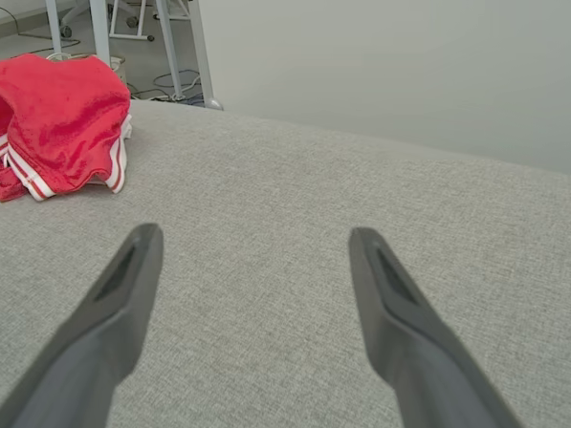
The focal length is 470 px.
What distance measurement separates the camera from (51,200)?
1.202 ft

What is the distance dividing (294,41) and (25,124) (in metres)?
0.445

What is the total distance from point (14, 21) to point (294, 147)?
3050 mm

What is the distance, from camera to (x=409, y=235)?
29.9cm

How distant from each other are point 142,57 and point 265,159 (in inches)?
75.09

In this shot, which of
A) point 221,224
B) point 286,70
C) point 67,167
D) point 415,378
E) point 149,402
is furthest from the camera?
point 286,70

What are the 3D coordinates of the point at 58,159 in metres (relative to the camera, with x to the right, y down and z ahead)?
(-0.184, -0.044, 0.362)

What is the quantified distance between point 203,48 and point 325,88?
0.847 ft

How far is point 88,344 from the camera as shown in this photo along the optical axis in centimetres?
7.3

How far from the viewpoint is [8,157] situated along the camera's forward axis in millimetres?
366

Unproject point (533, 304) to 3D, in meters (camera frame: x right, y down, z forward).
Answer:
(0.124, 0.045, 0.248)

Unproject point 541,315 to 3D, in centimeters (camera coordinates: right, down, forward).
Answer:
(12.5, 5.0, 24.2)

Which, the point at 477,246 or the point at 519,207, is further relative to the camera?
the point at 519,207

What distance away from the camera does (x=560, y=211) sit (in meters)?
0.319

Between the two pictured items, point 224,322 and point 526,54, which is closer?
point 224,322

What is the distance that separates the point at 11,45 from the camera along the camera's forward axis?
243.3 cm

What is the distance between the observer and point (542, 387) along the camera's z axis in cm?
20.9

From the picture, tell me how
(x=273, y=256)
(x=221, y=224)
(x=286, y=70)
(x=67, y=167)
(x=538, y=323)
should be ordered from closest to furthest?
1. (x=538, y=323)
2. (x=273, y=256)
3. (x=221, y=224)
4. (x=67, y=167)
5. (x=286, y=70)

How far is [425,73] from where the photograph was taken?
603 mm

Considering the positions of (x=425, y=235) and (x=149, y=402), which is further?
(x=425, y=235)

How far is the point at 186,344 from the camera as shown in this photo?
0.238 m

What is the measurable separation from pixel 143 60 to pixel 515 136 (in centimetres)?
179.4

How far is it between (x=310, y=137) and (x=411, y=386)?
0.382 meters
